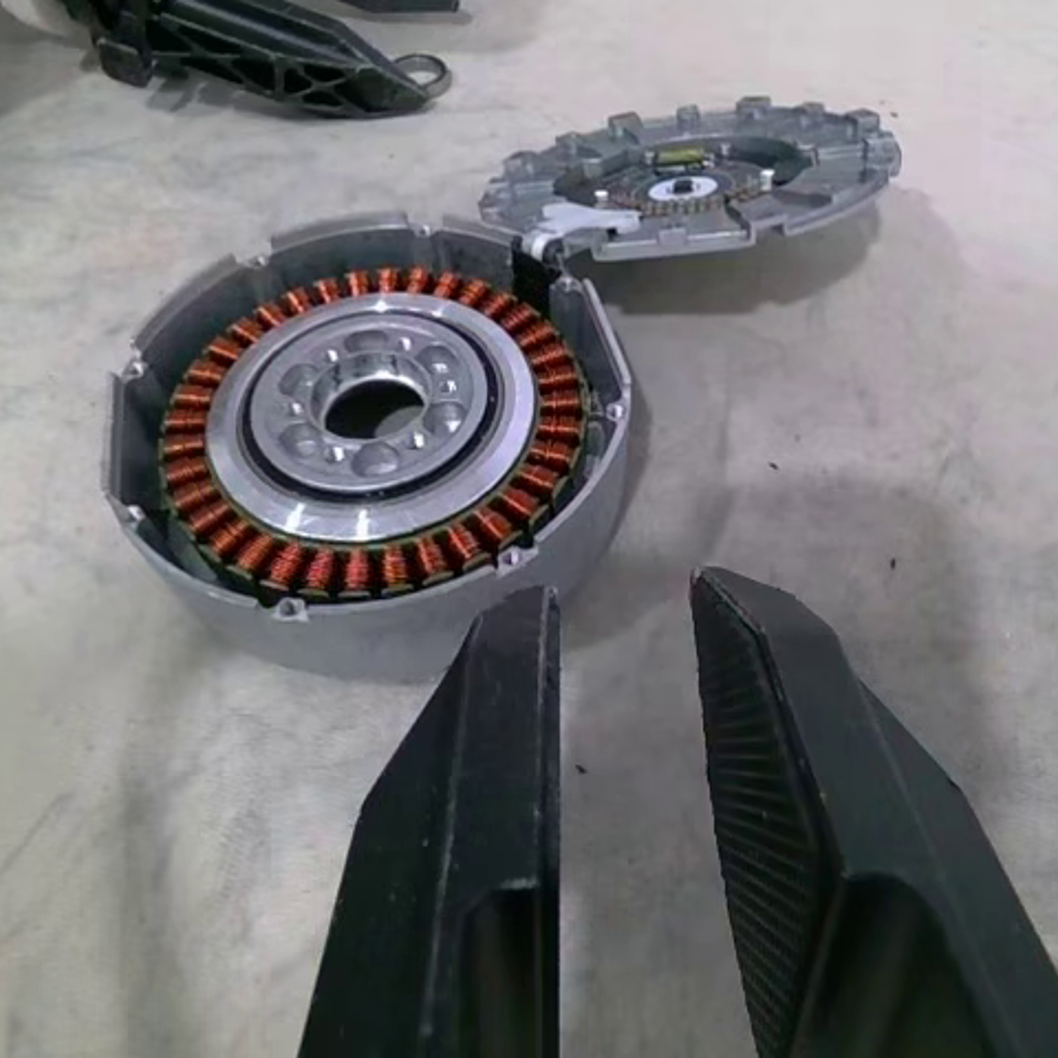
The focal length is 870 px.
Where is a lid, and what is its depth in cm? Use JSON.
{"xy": [693, 181], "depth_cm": 19.0}
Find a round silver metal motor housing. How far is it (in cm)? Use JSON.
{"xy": [309, 474], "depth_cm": 14.3}
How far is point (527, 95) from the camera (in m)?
0.24
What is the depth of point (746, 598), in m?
0.09
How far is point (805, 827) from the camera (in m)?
0.06
